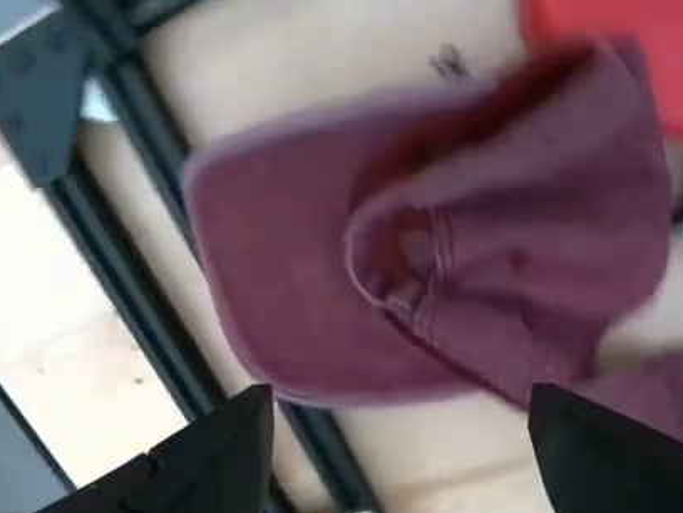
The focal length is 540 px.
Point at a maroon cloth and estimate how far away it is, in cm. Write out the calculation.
Pixel: (432, 223)
Edges: (217, 306), (670, 186)
Apparent size = √((670 − 217)² + (306 − 186)²) = 469 px
Physical size ≈ 21.2 cm
Distance = focal length × physical size ÷ apparent size = 540 × 21.2 ÷ 469 = 24.4 cm
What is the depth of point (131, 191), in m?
0.281
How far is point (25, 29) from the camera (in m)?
0.244
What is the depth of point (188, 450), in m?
0.075
